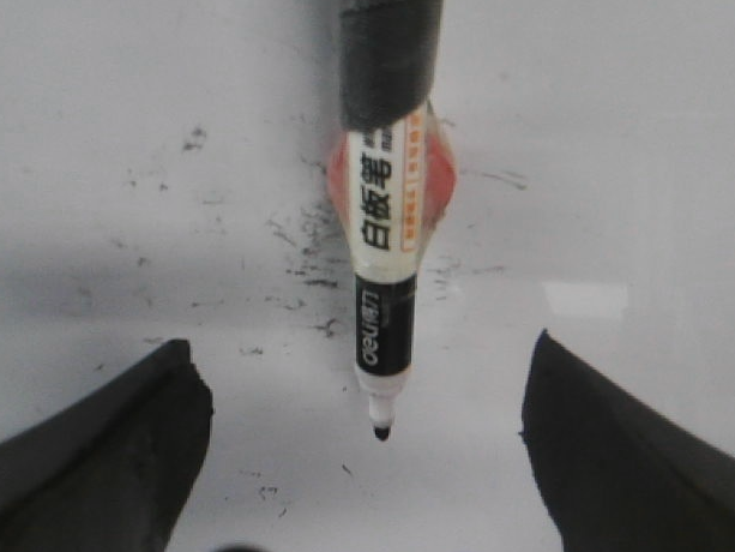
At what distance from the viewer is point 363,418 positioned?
193 mm

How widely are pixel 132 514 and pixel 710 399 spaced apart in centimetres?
17.3

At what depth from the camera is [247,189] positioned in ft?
0.480

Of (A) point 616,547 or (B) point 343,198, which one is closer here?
(A) point 616,547

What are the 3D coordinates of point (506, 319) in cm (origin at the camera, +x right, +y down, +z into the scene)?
(4.0, 1.2, 16.8)

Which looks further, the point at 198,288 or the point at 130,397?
the point at 198,288

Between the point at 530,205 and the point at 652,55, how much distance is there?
4.2 cm

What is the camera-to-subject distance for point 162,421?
3.72 inches

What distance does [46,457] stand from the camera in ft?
0.240

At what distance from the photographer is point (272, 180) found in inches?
5.70

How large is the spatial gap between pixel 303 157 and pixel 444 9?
0.046 m

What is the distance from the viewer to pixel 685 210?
14.8cm

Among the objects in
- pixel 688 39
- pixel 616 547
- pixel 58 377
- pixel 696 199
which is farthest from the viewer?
pixel 58 377

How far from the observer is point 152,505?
9.2cm

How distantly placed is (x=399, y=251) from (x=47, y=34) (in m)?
0.090

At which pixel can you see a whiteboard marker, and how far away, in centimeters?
(381,267), 12.6 centimeters

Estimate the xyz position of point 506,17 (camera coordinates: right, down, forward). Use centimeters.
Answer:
(2.9, -5.5, 12.3)

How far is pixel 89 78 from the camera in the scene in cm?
13.1
